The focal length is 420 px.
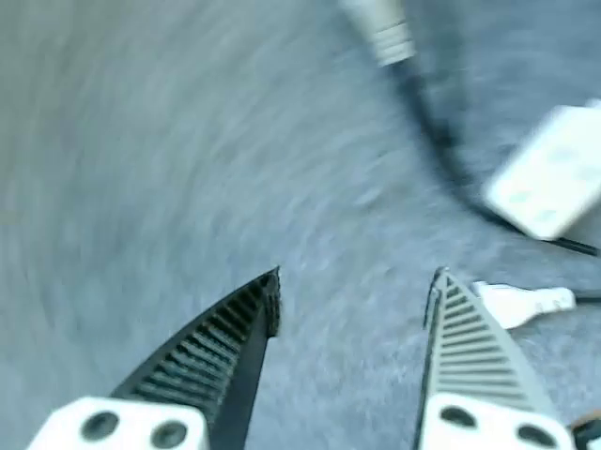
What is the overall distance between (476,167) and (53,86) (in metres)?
0.23

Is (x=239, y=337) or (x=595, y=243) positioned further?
(x=595, y=243)

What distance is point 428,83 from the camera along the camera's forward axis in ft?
0.62

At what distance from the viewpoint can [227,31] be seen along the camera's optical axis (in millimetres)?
211

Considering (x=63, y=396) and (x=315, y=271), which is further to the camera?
(x=63, y=396)

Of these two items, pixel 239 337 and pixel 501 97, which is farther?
pixel 501 97

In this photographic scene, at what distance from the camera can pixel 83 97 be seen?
0.793 ft

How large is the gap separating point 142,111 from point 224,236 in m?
0.08

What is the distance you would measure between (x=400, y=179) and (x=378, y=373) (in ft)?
0.33

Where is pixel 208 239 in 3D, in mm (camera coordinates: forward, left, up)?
(235, 50, -7)

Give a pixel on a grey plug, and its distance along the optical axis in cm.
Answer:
(380, 30), 19.1 cm

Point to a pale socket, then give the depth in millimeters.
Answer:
[549,183], 168 millimeters

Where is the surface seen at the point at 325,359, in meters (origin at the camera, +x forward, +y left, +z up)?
(0.228, -0.014, -0.072)

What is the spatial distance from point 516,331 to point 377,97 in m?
0.13

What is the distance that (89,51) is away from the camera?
235 millimetres

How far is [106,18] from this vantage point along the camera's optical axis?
0.23m

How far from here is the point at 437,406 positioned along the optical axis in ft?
0.26

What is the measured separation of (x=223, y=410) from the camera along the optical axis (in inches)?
3.29

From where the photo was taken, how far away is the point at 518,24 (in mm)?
176
